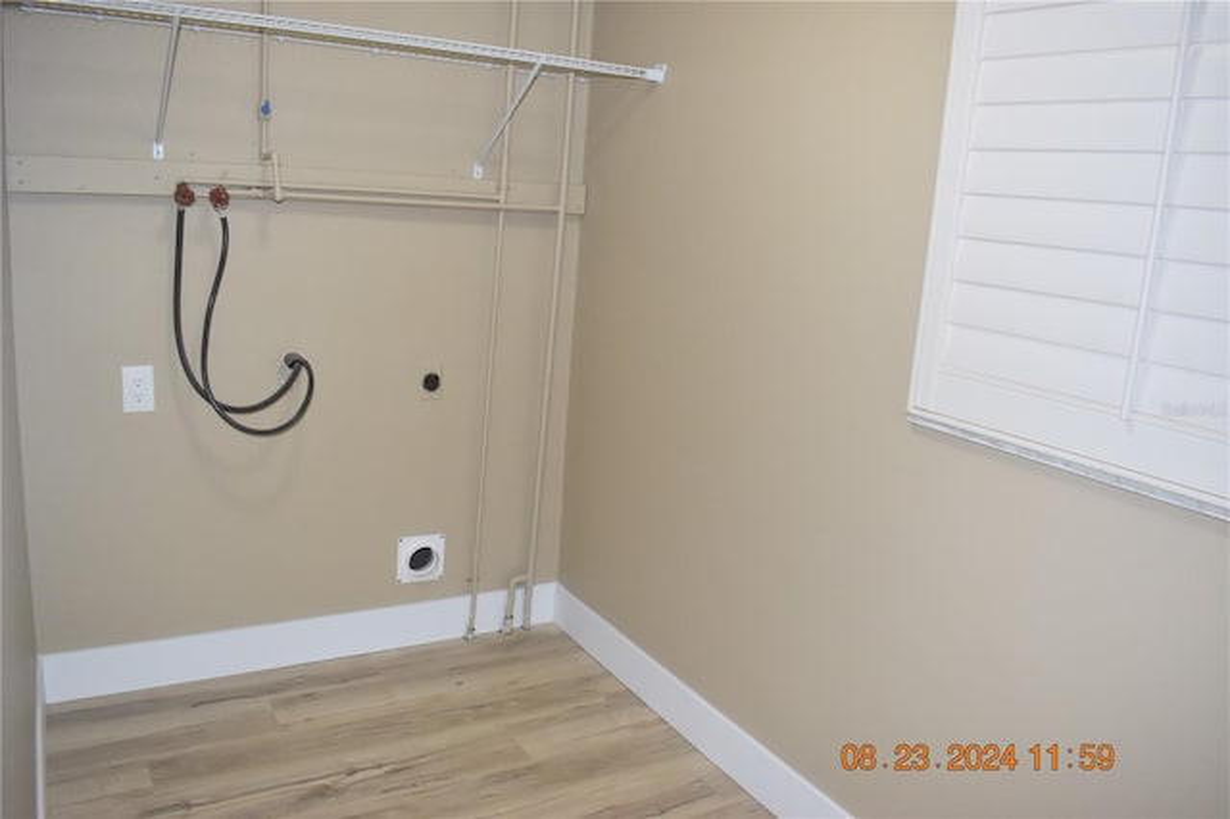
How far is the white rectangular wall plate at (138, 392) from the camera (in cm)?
264.8
